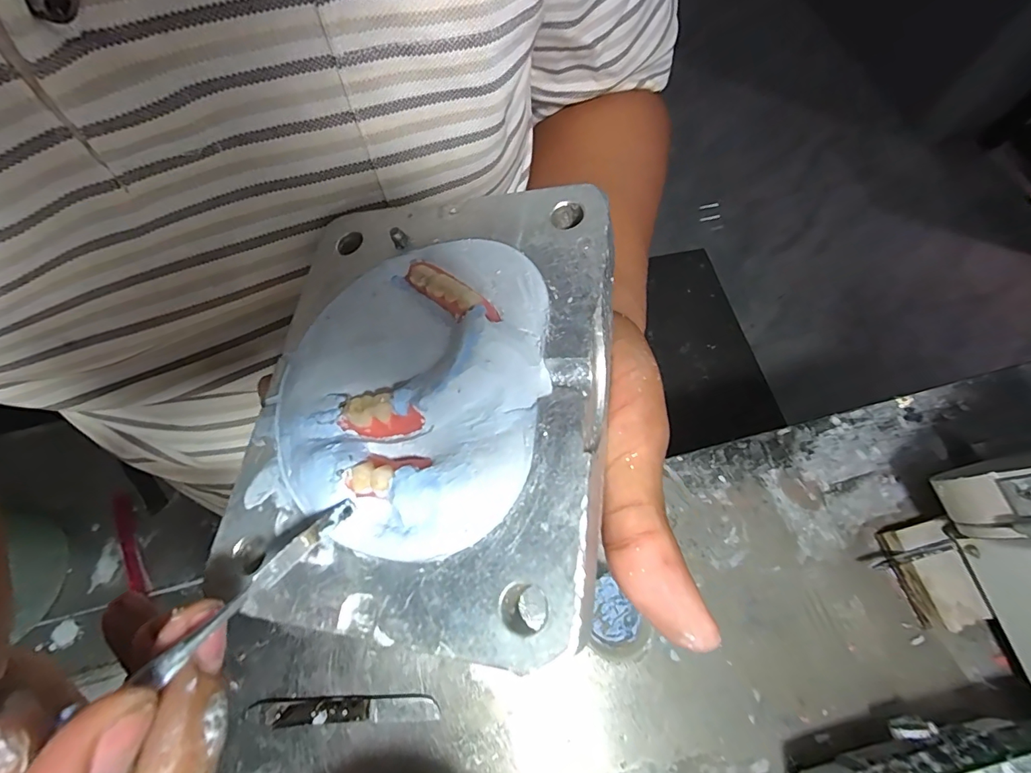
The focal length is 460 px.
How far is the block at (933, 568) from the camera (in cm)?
42.9
